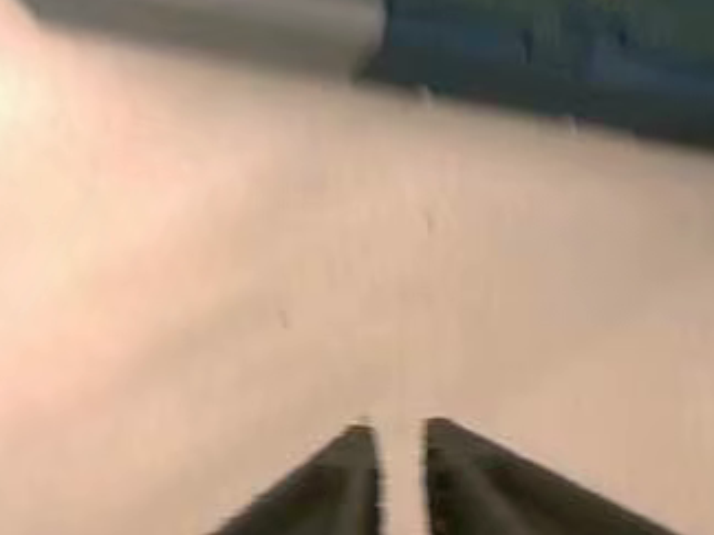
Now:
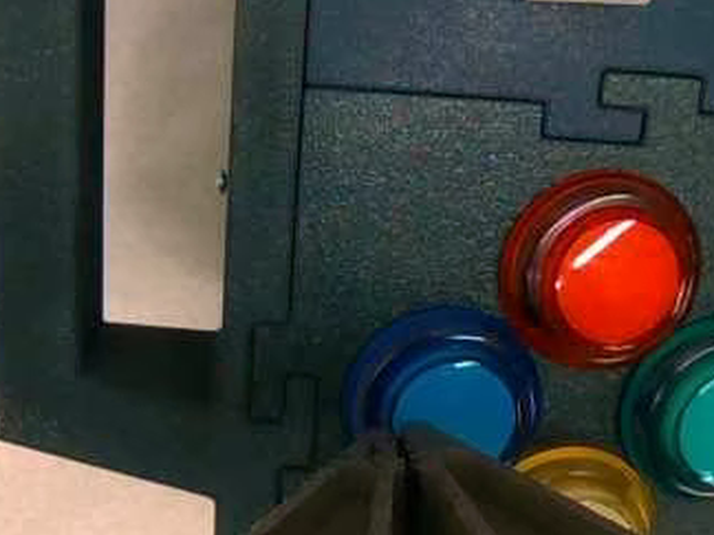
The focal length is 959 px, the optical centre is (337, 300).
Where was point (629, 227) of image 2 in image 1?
out of view
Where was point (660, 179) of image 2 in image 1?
out of view
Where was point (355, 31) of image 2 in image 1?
out of view
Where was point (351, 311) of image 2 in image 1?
out of view
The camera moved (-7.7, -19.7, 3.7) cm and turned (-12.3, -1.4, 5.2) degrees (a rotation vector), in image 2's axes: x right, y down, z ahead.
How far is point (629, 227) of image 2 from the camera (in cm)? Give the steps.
Same point in image 1: out of view, so can't triangulate
Depth by eye: about 14.7 cm
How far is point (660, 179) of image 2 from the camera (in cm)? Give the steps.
Same point in image 1: out of view, so can't triangulate
Depth by eye: about 15.3 cm
